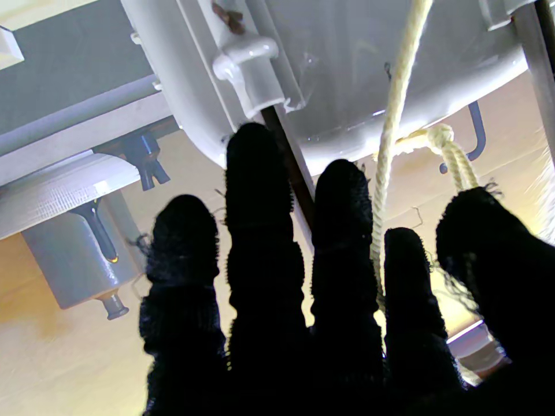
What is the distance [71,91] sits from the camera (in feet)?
1.180

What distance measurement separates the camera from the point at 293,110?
0.416 feet

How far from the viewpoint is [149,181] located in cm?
34.8

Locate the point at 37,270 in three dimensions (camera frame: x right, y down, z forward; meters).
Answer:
(-0.231, 0.060, 0.329)

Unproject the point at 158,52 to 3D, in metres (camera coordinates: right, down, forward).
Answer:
(-0.048, -0.064, 0.136)

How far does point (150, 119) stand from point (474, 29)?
313mm

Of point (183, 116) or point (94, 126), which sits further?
point (94, 126)

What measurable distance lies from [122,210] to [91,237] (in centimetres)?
3.9

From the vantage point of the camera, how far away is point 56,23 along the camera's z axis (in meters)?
0.357

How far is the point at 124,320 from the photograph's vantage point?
1.096ft

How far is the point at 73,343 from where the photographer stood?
33.0 cm

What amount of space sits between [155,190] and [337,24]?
27.6cm

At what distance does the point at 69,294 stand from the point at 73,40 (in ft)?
0.865

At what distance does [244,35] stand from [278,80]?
0.019 meters

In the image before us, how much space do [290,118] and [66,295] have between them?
0.316 m

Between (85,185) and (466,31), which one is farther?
(85,185)

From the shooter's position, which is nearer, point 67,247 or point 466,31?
point 466,31

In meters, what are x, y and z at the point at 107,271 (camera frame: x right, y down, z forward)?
(-0.169, 0.064, 0.336)

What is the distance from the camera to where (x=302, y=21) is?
12.2 centimetres

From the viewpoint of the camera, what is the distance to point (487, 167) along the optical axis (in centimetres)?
36.0

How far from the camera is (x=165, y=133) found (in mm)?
351
